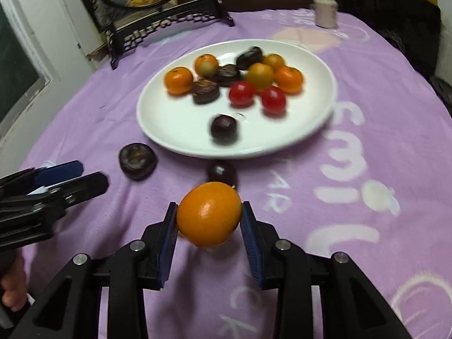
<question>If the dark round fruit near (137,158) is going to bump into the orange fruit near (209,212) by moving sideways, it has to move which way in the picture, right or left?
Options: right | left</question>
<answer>right</answer>
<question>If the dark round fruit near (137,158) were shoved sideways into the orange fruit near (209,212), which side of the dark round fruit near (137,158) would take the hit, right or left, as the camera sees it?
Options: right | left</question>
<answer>right</answer>
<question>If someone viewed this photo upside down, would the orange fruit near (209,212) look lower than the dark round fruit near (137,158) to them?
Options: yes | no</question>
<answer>no</answer>
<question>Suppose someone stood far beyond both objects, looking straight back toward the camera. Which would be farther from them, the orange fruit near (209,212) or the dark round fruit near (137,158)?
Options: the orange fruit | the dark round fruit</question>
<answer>the orange fruit</answer>
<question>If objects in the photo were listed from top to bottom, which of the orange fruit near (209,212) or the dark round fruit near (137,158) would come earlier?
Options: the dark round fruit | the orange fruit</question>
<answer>the dark round fruit</answer>
